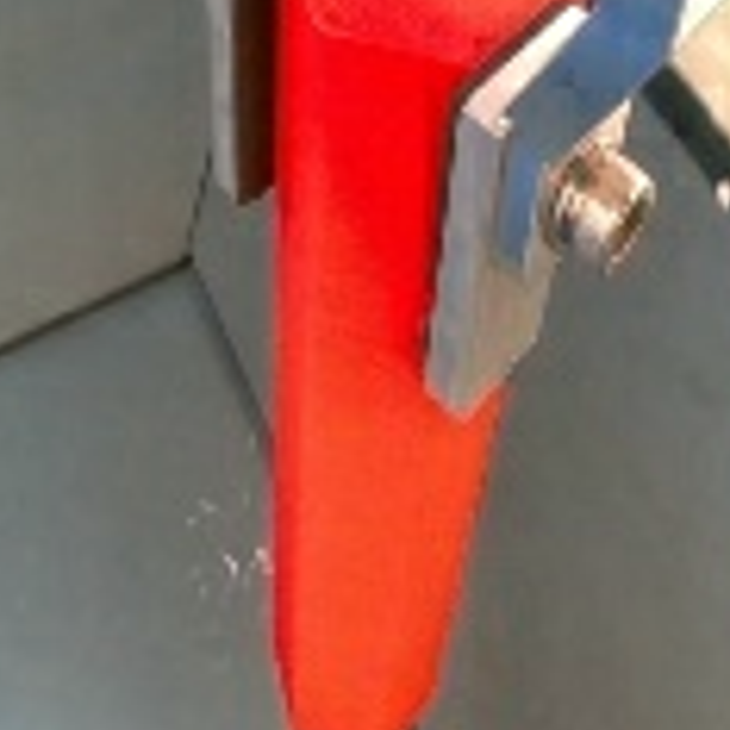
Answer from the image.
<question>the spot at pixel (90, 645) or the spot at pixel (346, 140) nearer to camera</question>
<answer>Going with the spot at pixel (346, 140).</answer>
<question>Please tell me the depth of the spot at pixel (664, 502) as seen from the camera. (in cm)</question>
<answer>I'd estimate 37.6 centimetres.</answer>
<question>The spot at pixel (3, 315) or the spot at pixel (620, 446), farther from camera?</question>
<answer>Looks like the spot at pixel (3, 315).</answer>
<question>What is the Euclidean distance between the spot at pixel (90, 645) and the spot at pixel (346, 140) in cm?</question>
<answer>About 33.3 centimetres apart.</answer>
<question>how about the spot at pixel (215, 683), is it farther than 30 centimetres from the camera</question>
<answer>Yes</answer>
